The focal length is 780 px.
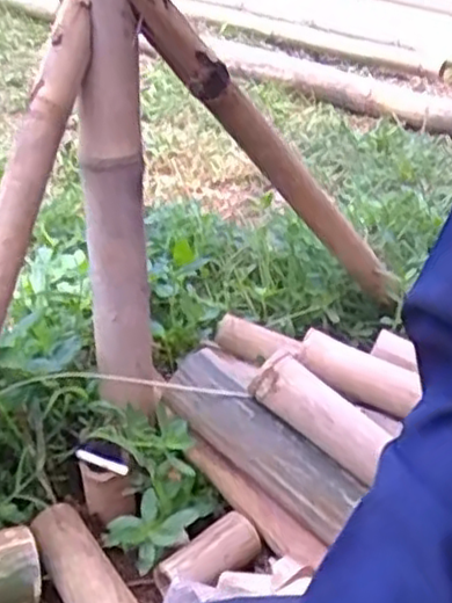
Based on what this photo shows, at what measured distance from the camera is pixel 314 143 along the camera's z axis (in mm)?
1488

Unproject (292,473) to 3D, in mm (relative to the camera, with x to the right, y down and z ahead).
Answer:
(65, 165, 764)

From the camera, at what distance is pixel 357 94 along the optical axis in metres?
1.656

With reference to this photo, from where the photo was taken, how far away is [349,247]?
0.919 metres

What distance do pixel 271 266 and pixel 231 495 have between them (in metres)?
0.363

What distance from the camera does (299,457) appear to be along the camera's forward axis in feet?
2.518

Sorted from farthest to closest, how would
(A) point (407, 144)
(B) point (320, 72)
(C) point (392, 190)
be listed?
(B) point (320, 72) > (A) point (407, 144) > (C) point (392, 190)

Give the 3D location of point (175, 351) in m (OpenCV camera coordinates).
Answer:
(-0.058, 0.058, 0.915)

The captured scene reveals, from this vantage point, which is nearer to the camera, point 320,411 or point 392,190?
point 320,411

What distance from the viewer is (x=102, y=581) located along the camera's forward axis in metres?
0.726

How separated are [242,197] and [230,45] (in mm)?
690

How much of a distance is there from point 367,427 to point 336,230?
0.257 m

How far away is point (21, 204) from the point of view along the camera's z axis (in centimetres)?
64.3

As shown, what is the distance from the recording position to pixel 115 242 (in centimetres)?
74.0

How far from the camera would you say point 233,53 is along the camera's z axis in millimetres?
1806

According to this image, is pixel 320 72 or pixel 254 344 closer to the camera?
pixel 254 344

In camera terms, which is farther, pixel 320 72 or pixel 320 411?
pixel 320 72

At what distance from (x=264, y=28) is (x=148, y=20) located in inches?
55.82

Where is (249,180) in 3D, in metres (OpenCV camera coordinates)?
(0.042, -0.215, 1.373)

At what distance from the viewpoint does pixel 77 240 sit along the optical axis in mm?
1095

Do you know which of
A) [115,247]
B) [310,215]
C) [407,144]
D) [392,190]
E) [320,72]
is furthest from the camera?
[320,72]

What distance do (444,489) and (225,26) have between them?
1.825 metres

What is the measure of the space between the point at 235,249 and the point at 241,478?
38.1cm
